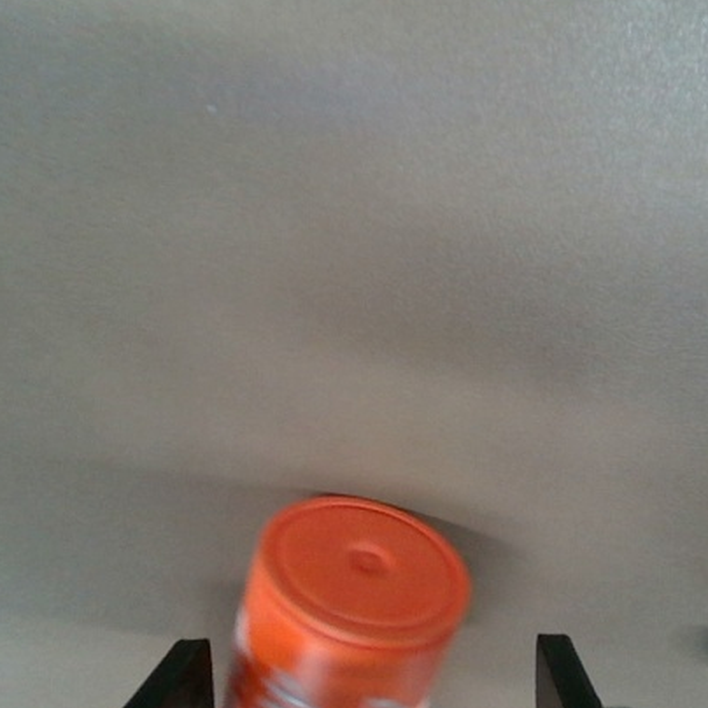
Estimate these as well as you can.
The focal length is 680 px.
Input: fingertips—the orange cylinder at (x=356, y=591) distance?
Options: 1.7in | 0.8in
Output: 1.7in
